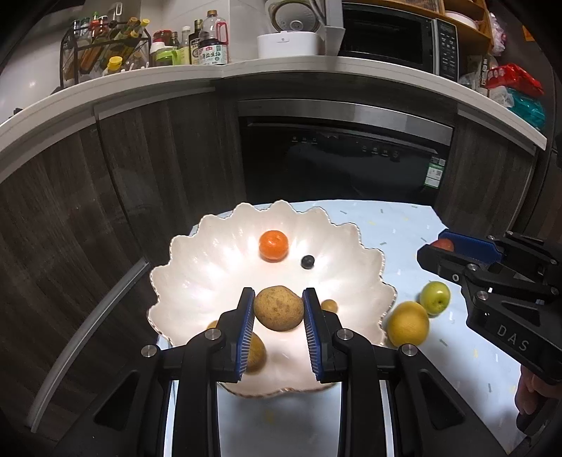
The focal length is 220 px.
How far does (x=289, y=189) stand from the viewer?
64.5 centimetres

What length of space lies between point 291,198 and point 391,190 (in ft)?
1.002

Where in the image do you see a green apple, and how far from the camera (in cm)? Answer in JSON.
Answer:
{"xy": [435, 297], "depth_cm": 22.4}

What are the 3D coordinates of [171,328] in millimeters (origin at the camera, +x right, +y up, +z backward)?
(-111, -93, -192)

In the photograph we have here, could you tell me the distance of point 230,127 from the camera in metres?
0.574

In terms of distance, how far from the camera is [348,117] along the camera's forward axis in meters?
0.446

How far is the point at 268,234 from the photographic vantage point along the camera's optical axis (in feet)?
1.036

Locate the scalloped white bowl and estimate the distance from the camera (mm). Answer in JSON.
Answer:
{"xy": [196, 267], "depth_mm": 283}

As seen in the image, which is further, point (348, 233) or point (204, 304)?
point (348, 233)

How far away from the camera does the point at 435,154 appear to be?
0.403m

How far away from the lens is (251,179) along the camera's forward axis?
67.3 centimetres

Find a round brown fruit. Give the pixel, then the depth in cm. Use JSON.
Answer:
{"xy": [278, 308], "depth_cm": 10.5}

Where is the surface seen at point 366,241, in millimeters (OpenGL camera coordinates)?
(160, -4, -368)

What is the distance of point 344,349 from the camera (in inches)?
2.75

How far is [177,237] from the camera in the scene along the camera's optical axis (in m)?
0.274

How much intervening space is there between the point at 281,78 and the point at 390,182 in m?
0.394

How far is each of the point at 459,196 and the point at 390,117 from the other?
0.290m

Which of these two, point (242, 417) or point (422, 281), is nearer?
point (242, 417)

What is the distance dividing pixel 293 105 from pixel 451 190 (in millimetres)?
479

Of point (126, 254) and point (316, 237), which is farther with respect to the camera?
point (126, 254)
